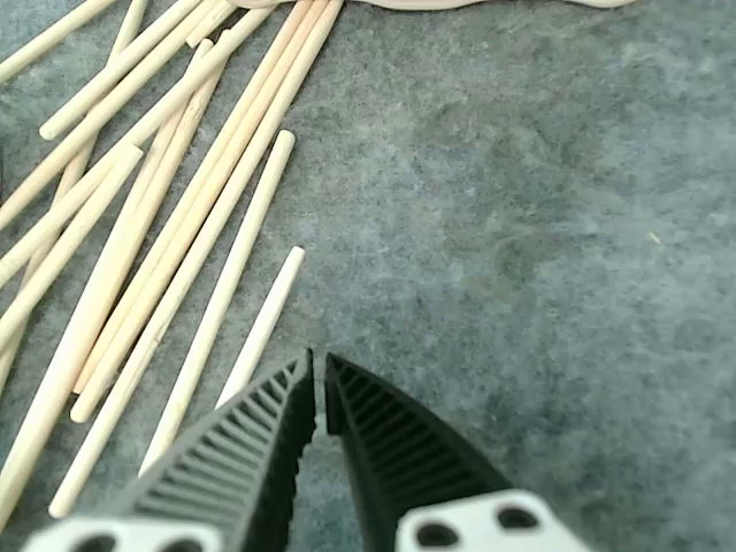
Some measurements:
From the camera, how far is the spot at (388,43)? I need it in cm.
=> 16.1 centimetres
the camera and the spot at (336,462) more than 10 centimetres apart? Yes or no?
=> yes
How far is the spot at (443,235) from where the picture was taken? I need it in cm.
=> 14.8 centimetres
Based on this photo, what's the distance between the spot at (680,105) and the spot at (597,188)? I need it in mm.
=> 32 millimetres
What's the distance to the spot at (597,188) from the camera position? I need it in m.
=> 0.143 metres
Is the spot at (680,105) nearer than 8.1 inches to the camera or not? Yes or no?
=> yes
